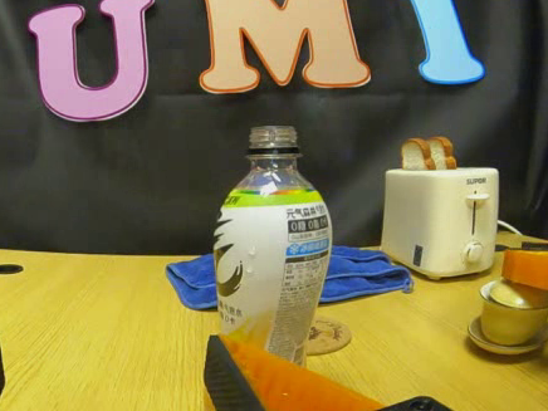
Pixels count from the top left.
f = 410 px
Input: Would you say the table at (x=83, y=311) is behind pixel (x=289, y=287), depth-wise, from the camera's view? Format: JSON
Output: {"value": true}
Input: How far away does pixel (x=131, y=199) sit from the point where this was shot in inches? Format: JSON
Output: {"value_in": 33.5}
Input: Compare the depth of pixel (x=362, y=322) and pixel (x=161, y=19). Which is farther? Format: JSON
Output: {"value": "pixel (x=161, y=19)"}
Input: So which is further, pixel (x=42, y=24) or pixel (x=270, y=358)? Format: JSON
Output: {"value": "pixel (x=42, y=24)"}
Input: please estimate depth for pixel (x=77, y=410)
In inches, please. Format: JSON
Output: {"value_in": 9.5}
